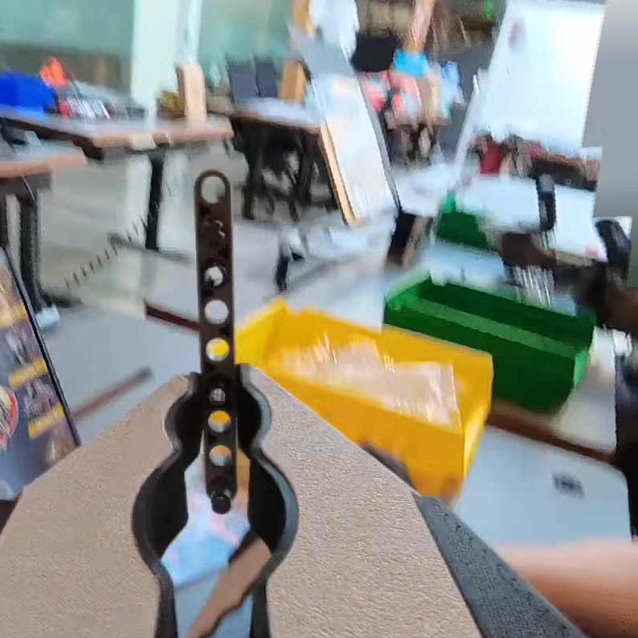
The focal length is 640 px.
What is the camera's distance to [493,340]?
37.65 inches

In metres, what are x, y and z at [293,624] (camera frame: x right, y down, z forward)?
(-0.003, 0.036, 0.071)

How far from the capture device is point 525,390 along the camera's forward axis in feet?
3.163

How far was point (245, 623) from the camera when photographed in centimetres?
40.0

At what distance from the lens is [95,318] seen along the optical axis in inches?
37.88

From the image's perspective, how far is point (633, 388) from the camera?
49.99 inches

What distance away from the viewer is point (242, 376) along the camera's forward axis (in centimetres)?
12.7

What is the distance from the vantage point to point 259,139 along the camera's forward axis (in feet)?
15.641

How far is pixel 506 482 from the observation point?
2.460 feet

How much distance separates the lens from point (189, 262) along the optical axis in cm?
370.9
